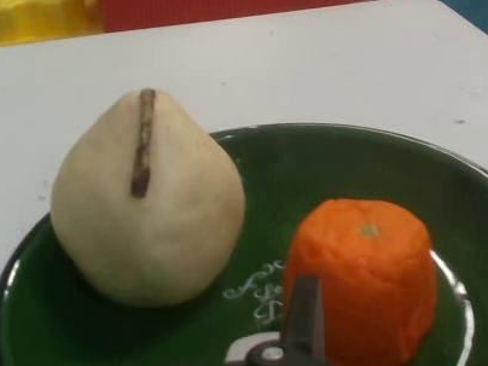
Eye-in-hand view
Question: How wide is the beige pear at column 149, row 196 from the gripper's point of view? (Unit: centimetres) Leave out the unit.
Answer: 7.9

